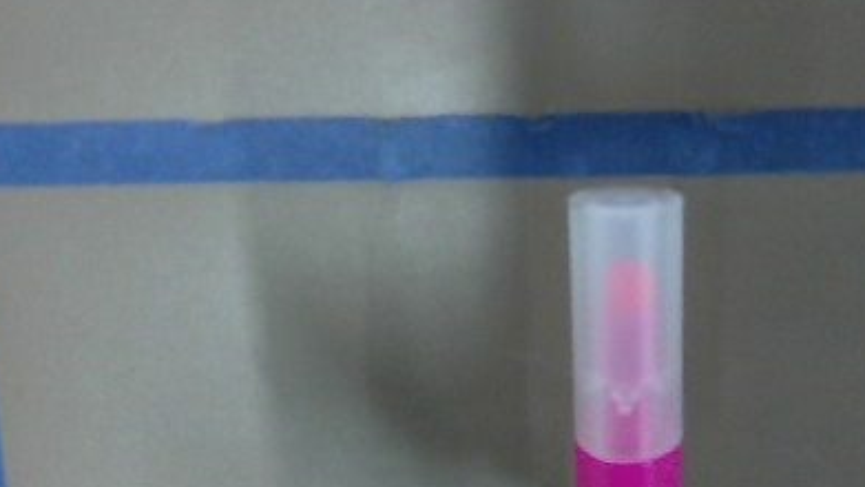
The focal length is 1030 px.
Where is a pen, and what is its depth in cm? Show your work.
Pixel: (627, 253)
Endpoints: (576, 469), (680, 469)
Span in pixels = 680 - 576 = 104 px
Real span ≈ 1.5 cm
Distance = focal length · real span / span in pixels = 1030 · 1.5 / 104 = 14.9 cm
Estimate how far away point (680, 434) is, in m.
0.148
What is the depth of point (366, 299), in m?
0.165
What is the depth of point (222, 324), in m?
0.166
